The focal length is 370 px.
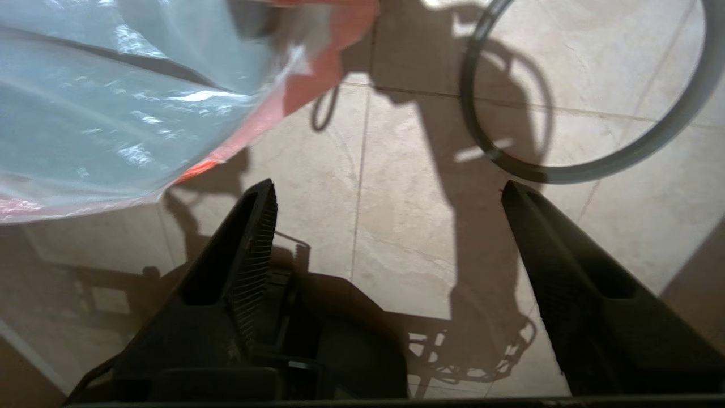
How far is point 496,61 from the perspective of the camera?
391mm

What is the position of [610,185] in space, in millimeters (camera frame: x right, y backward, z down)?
(317, -461, -26)

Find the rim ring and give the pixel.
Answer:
(594,164)

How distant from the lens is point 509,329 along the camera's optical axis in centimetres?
63.7

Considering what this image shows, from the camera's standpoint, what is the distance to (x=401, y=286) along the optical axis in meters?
0.602

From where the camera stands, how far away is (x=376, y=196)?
0.505m

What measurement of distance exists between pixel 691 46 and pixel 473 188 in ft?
0.861

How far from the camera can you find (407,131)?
1.467ft

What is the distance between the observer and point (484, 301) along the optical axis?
0.603 meters

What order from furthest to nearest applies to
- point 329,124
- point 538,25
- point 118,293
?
point 118,293 → point 329,124 → point 538,25

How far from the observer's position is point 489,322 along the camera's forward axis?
63.1 centimetres

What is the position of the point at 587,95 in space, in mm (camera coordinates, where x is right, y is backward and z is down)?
(250, -402, -123)

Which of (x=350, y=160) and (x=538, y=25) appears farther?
(x=350, y=160)

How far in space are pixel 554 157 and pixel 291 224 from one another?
1.213 feet

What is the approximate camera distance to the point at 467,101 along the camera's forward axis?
1.370ft

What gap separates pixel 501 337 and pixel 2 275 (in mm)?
940

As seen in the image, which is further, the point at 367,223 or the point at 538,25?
the point at 367,223

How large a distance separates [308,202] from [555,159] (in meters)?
0.331
